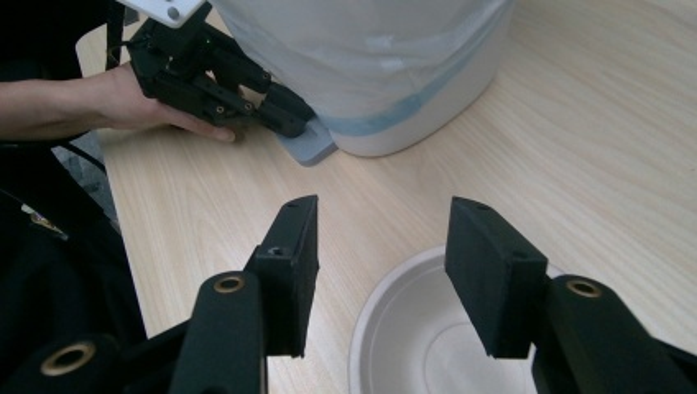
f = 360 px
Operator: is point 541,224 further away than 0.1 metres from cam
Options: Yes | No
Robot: Yes
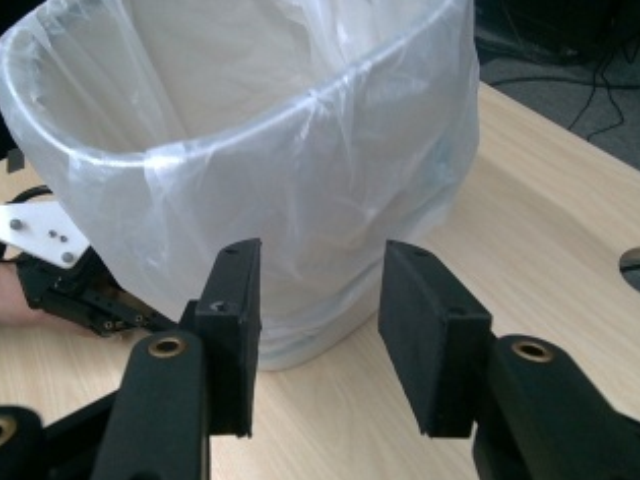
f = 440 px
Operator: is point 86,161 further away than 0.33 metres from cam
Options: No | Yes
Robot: No
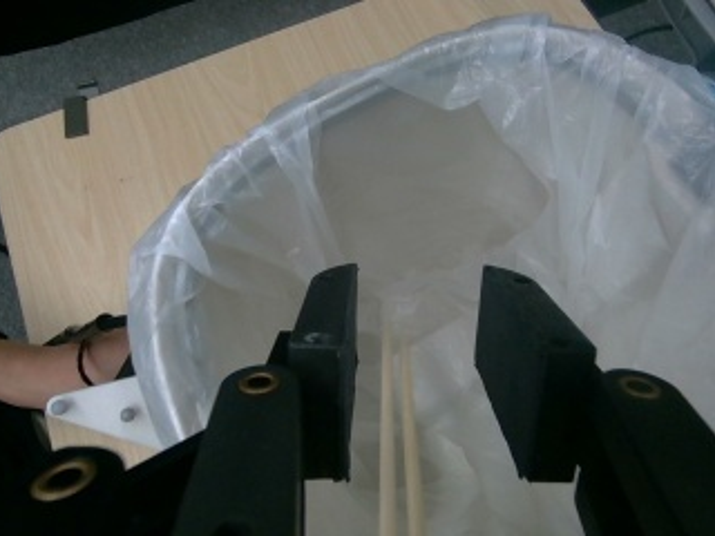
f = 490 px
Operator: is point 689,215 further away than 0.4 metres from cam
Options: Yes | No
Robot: No
